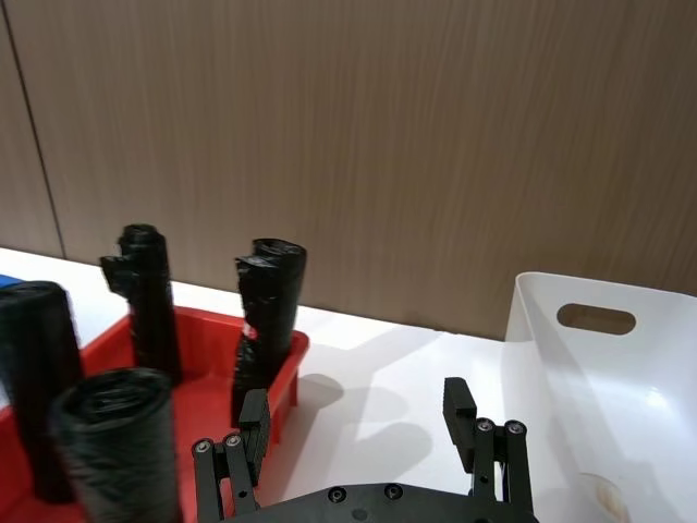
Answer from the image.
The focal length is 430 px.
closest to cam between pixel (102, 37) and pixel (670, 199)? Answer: pixel (670, 199)
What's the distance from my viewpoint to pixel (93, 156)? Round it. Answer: 57cm
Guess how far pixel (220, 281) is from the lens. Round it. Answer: 60cm
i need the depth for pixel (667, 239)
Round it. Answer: 44cm
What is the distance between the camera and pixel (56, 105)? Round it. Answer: 55cm
